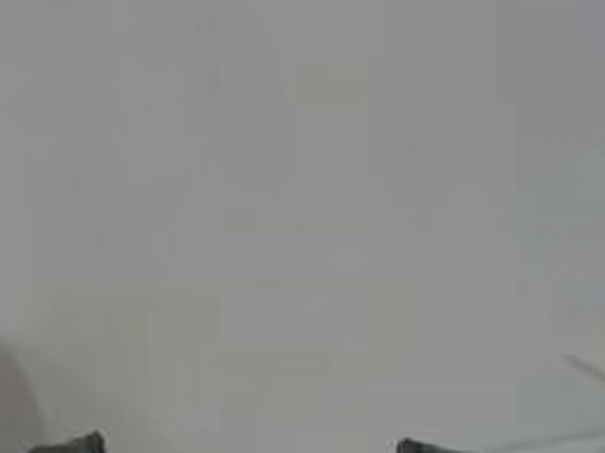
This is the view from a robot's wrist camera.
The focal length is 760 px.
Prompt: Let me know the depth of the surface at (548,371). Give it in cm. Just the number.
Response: 72.1

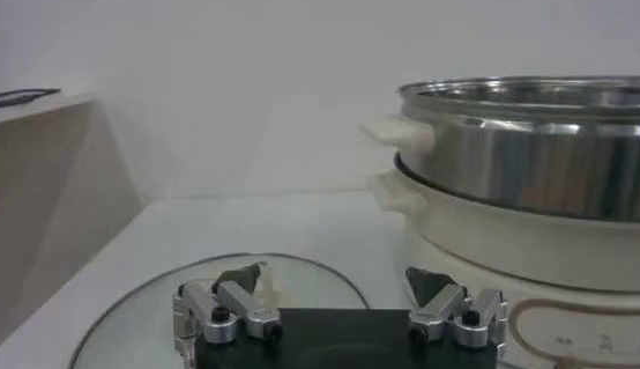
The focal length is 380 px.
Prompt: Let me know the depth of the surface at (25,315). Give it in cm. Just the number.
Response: 83.6

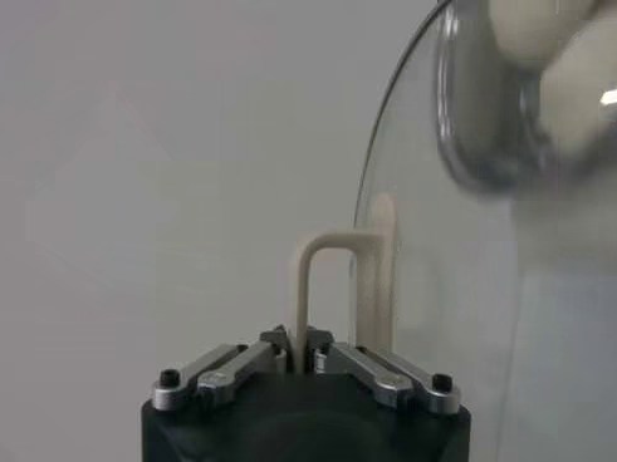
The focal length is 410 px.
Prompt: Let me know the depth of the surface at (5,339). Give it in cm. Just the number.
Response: 58.3

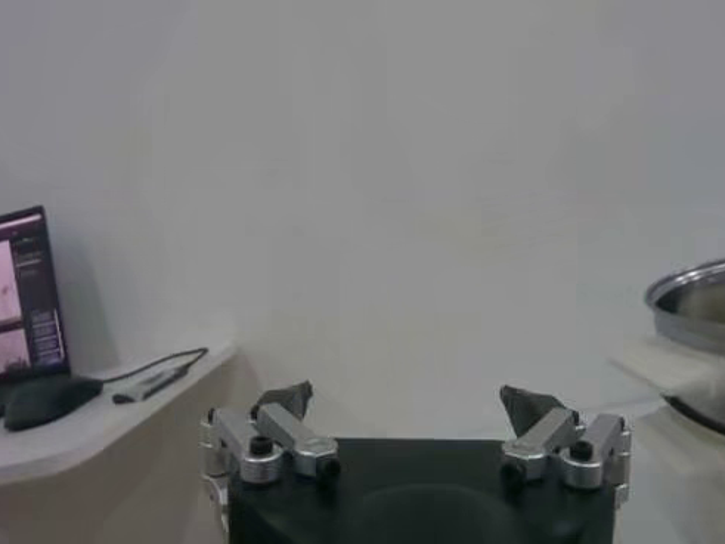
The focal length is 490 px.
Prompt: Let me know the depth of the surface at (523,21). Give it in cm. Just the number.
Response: 64.6

